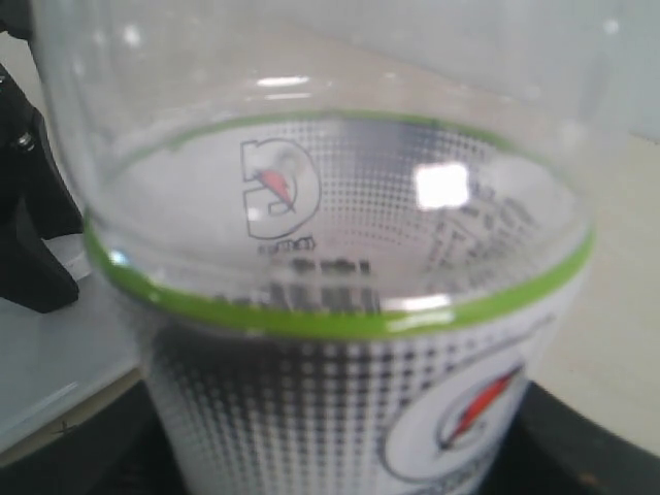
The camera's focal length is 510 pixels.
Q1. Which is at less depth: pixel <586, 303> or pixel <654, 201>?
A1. Pixel <586, 303>

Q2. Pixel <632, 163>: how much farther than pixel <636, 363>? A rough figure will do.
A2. 122mm

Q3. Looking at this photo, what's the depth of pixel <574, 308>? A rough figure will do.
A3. 259mm

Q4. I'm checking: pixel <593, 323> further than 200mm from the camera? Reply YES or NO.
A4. YES

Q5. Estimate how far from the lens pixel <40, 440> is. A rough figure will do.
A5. 225mm

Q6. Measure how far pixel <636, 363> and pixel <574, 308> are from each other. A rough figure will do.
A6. 37mm

